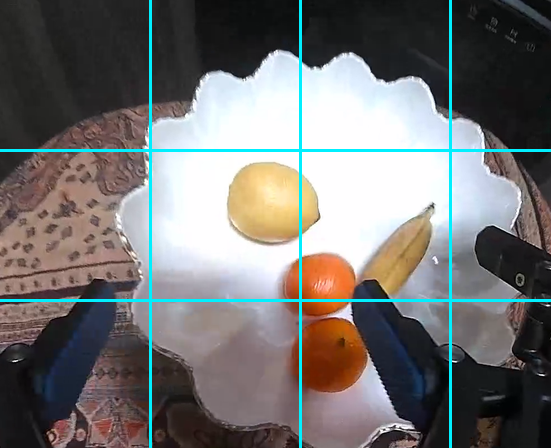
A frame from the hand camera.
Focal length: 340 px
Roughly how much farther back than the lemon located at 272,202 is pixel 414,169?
2.3 in.
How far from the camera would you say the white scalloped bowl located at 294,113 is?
10.6 in.
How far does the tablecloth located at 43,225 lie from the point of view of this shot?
9.4 in.
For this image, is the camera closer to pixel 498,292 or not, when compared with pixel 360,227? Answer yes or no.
Yes.
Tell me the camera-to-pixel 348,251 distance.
10.1 in.
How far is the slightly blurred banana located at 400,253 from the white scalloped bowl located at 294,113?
5.4 in.
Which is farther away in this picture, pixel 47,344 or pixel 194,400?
Pixel 194,400.
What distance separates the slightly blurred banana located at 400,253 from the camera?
9.1 in.
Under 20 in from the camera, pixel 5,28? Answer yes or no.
Yes.
